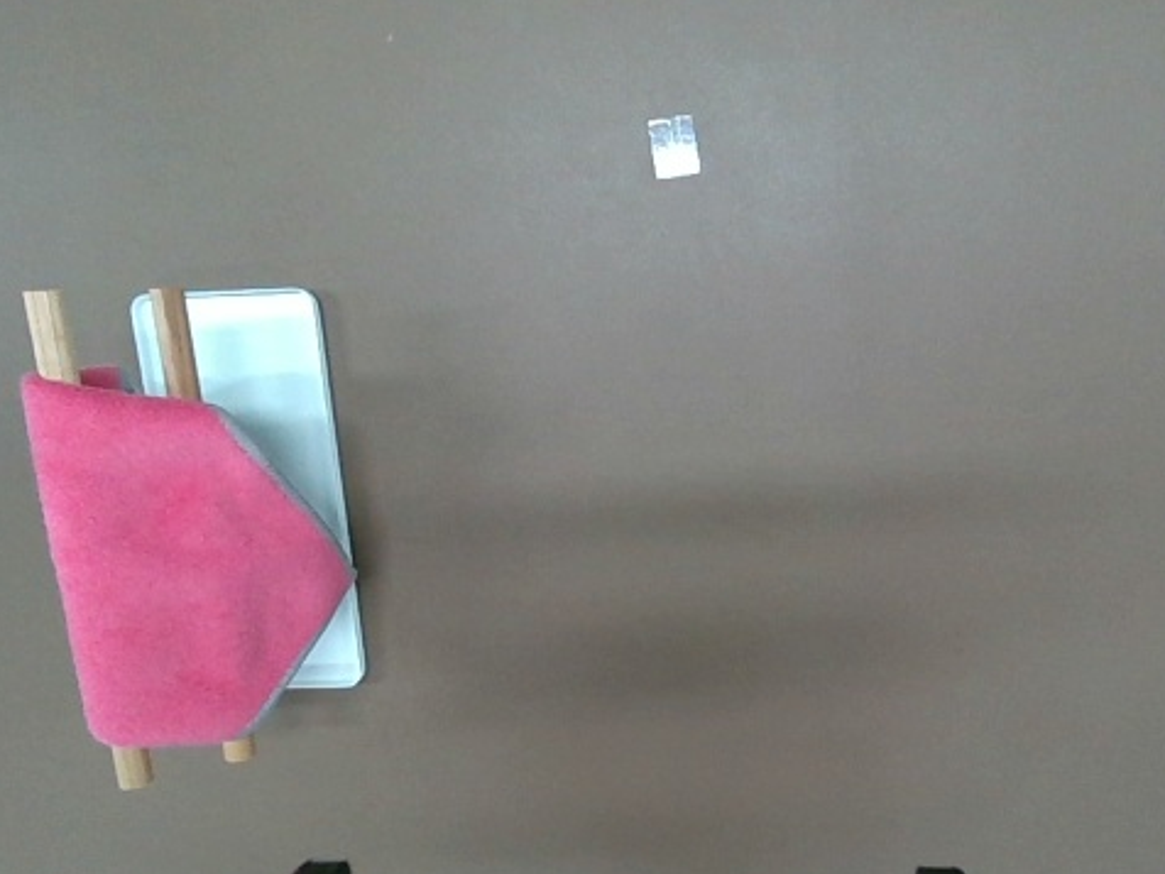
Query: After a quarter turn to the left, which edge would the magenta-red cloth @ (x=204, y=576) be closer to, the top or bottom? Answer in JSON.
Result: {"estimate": "bottom"}
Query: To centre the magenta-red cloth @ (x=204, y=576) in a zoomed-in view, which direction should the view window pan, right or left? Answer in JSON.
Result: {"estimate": "left"}
